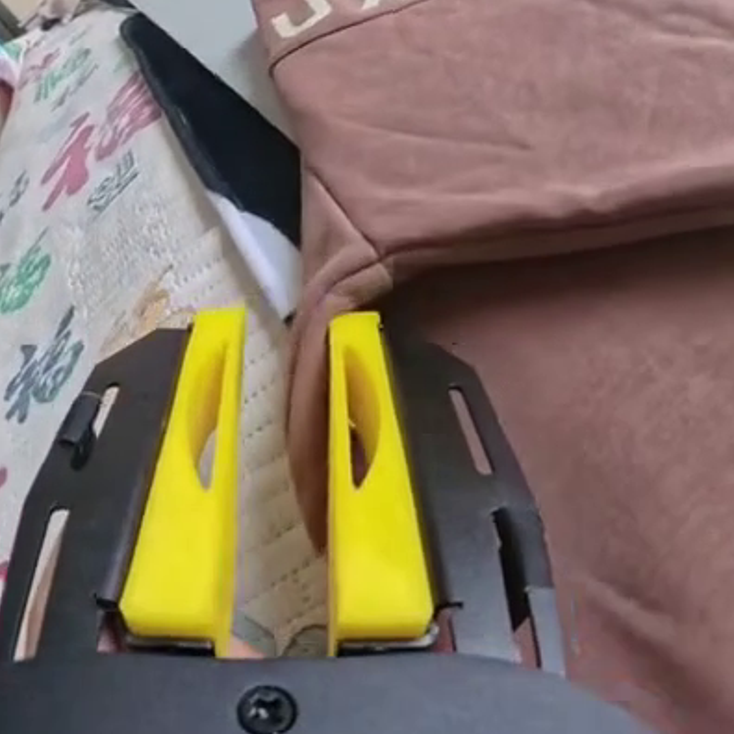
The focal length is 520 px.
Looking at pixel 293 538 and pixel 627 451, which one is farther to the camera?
pixel 293 538

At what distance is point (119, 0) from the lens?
3.510ft

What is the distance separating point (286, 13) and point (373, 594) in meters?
0.402

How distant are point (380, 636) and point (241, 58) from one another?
50.6 centimetres

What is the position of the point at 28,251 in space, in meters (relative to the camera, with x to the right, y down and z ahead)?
(-0.391, -0.129, 0.509)

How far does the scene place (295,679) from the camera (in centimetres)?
5.3

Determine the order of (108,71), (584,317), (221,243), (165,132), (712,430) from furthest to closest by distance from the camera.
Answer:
(108,71), (165,132), (221,243), (584,317), (712,430)

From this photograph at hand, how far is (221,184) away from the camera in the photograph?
0.341 m

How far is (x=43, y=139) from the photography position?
0.726 meters

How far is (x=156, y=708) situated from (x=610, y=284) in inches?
7.79

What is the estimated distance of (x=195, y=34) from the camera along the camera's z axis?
0.544 meters

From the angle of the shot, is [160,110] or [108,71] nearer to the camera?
[160,110]

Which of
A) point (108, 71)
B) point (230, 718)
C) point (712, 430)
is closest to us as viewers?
point (230, 718)

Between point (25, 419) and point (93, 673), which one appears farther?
point (25, 419)

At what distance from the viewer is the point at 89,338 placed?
35.0cm

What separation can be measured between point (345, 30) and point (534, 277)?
22.2 cm

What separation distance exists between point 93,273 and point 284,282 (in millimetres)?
228

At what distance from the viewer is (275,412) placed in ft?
0.794

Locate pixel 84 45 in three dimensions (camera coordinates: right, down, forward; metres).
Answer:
(-0.680, -0.788, 0.992)

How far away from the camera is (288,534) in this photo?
0.220 meters

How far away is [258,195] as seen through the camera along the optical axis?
31.4 cm

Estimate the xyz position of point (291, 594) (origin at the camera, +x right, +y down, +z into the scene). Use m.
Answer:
(-0.029, 0.096, 0.207)

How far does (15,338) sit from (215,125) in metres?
0.277
